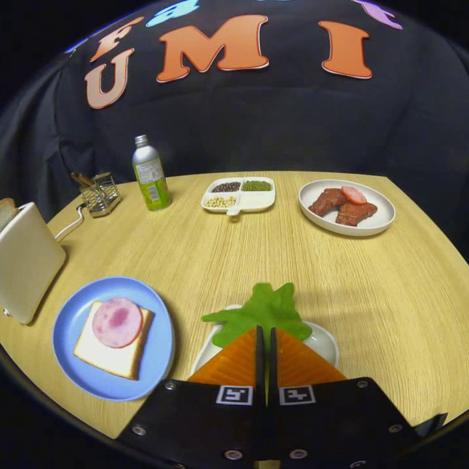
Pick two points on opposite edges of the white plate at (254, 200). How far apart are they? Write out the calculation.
Actual size ≈ 16.6 cm
Edge pixels: (201, 197), (275, 194)
Size in pixels = √((275 − 201)² + (197 − 194)²) = 74 px
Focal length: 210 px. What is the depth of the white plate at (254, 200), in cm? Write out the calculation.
Distance from the camera = focal length × actual size ÷ size in pixels = 210 × 16.6 ÷ 74 = 47.1 cm
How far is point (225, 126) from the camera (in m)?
0.568
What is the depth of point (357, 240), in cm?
35.4
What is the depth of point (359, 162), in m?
0.626
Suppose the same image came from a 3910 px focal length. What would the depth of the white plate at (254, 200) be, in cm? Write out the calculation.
Distance from the camera = focal length × actual size ÷ size in pixels = 3910 × 16.6 ÷ 74 = 877.1 cm
